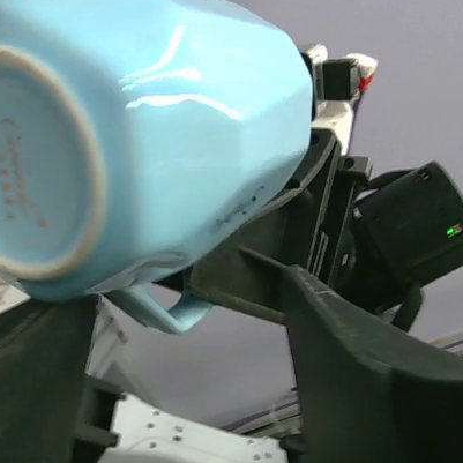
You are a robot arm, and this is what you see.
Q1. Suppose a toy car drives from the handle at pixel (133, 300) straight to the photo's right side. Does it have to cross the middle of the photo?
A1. yes

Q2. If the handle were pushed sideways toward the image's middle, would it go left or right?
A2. right

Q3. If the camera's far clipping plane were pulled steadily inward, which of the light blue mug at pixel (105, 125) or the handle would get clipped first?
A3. the handle

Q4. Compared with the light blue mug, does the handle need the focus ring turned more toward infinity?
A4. yes

